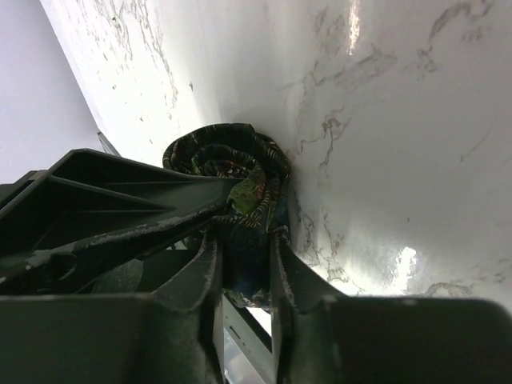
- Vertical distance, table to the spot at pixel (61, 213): 9.1 cm
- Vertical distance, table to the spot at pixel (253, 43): 0.0 cm
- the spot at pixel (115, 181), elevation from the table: 6.6 cm
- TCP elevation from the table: 2.6 cm
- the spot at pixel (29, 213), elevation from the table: 9.8 cm
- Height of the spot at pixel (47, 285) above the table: 10.0 cm
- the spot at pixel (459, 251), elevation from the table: 0.0 cm
